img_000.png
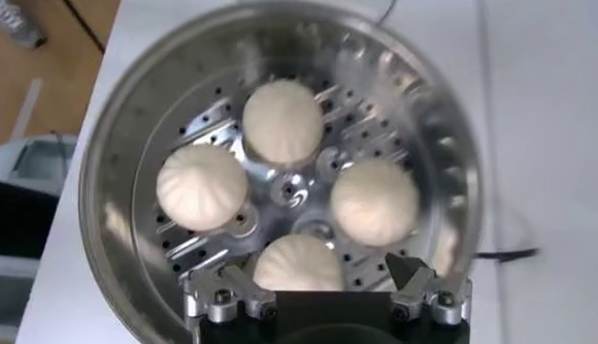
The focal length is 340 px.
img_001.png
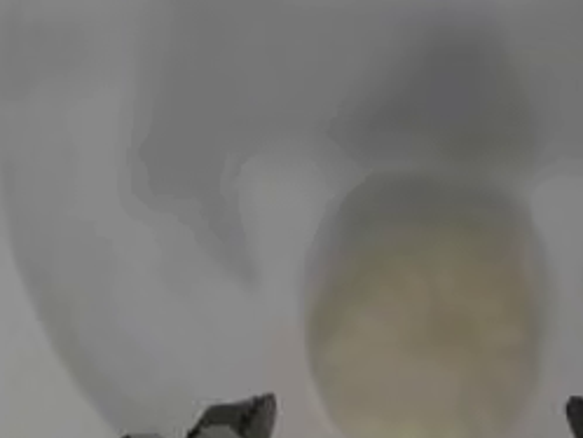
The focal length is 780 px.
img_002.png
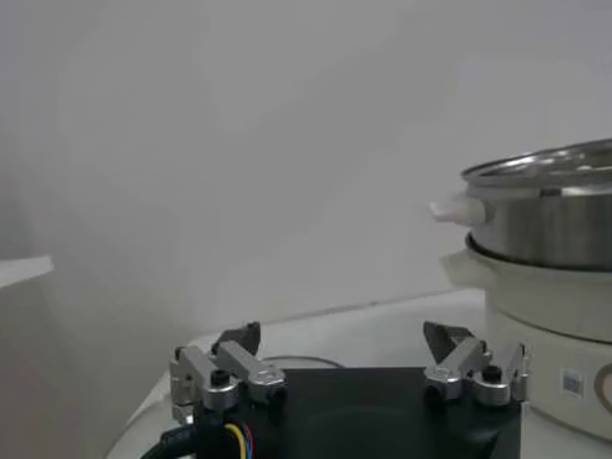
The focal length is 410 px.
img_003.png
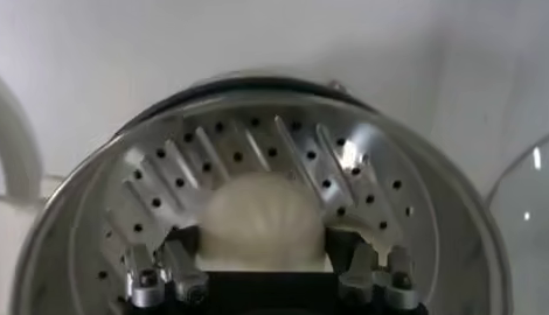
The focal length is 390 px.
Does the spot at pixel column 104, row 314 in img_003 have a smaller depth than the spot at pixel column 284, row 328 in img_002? yes
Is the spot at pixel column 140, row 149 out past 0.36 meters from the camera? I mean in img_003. no
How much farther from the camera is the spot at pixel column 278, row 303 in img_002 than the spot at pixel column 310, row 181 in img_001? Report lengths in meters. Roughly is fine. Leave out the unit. 0.46
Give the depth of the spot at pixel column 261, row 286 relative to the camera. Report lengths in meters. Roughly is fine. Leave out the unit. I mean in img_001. 0.28
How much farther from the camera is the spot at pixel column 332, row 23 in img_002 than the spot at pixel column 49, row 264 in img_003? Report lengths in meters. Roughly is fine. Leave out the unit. 0.38
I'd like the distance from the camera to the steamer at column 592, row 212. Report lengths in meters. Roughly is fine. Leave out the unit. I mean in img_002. 0.28
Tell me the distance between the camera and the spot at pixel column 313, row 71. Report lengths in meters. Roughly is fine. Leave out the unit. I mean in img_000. 0.35
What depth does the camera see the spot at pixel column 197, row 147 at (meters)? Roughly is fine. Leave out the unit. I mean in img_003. 0.27
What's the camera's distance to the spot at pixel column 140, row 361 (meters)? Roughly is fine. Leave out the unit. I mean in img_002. 0.77
